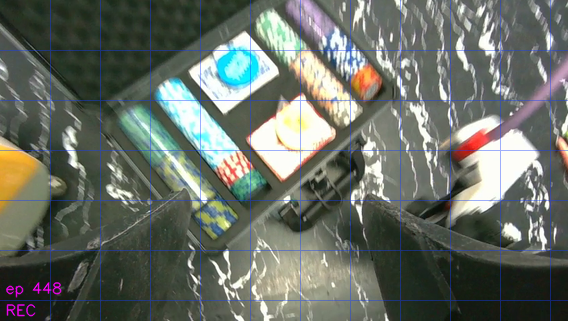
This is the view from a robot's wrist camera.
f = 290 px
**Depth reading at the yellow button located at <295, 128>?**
~33.7 cm

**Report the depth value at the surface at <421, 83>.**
~45.8 cm

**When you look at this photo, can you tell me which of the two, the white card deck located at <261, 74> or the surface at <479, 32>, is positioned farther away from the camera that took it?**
the surface at <479, 32>

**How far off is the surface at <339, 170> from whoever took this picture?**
~41.6 cm

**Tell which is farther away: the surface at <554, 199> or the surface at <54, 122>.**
the surface at <554, 199>

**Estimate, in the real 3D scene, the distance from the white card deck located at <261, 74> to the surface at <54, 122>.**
~27.9 cm

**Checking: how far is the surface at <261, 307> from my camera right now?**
~37.4 cm

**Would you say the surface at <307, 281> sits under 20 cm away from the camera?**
no

